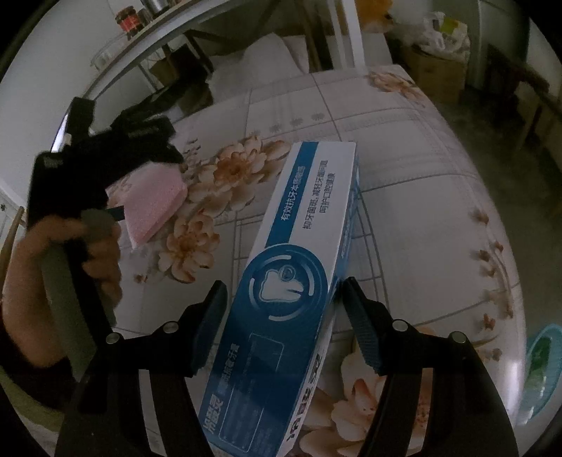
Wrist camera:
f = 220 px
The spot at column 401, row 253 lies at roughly 5 in from the camera.
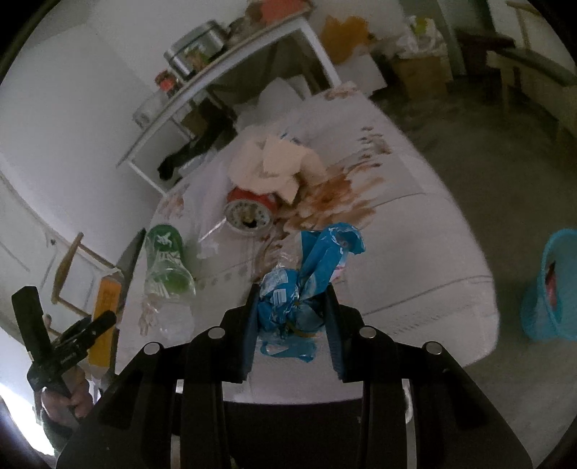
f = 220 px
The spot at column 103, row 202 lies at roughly 46 in from the camera.
